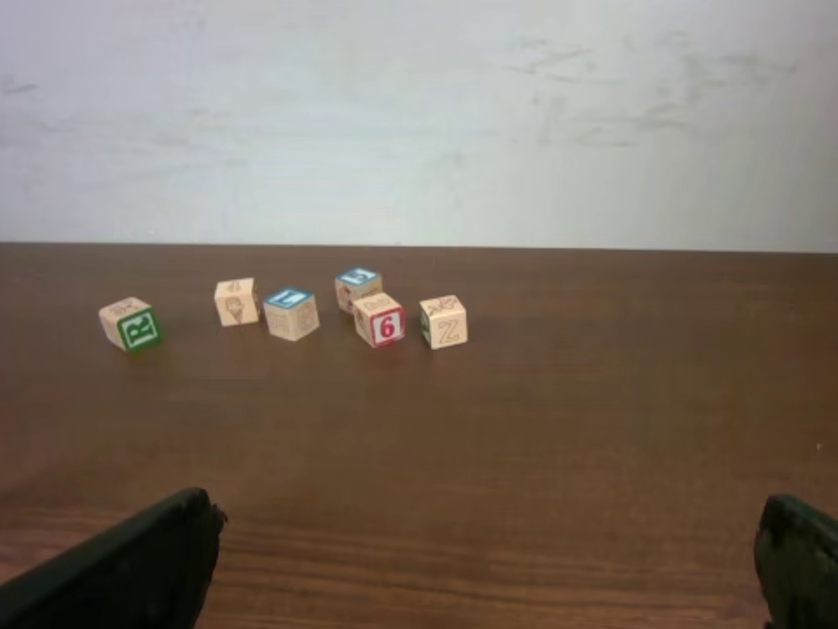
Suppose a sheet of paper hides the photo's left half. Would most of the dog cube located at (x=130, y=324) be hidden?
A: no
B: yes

B

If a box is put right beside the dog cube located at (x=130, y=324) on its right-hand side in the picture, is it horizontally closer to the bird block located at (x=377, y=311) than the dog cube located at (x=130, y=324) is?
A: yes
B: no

A

